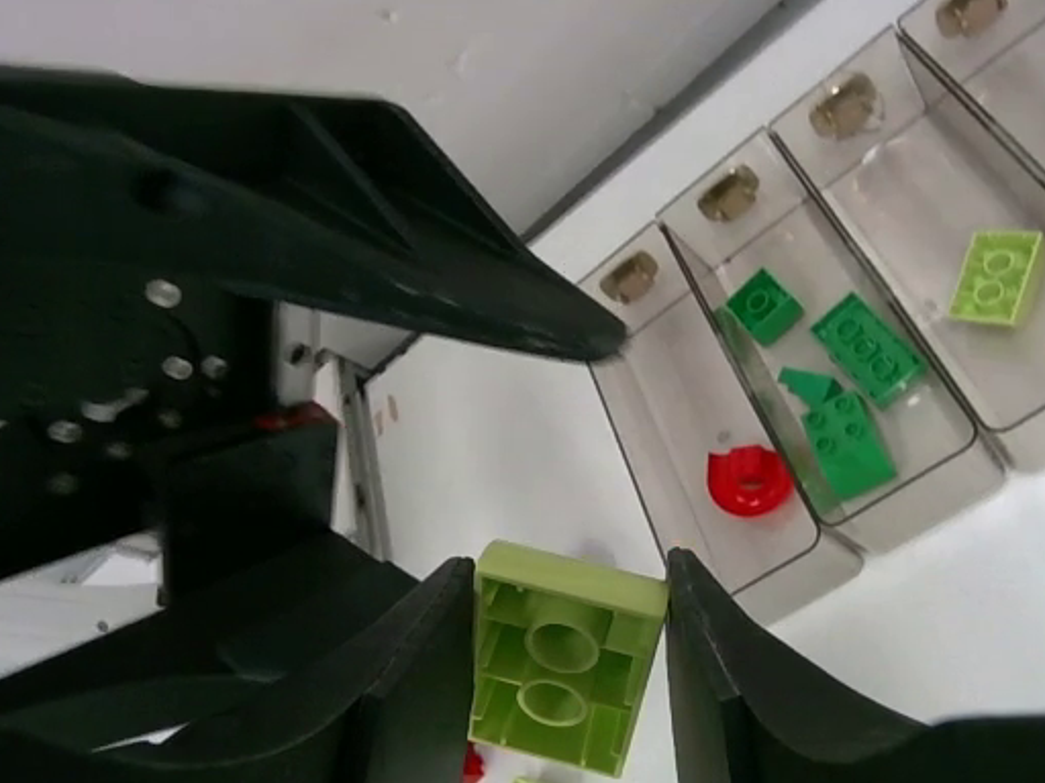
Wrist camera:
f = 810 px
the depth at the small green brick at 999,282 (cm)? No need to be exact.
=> 38 centimetres.
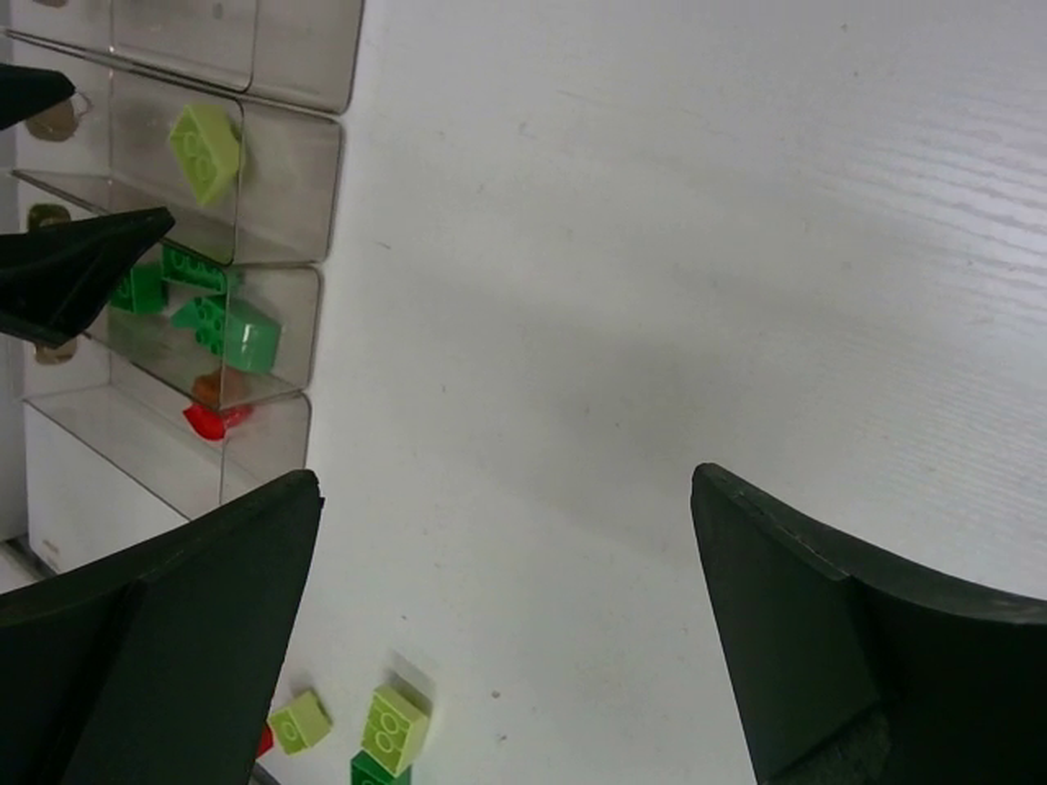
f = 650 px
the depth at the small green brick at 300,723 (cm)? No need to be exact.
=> 42 centimetres.
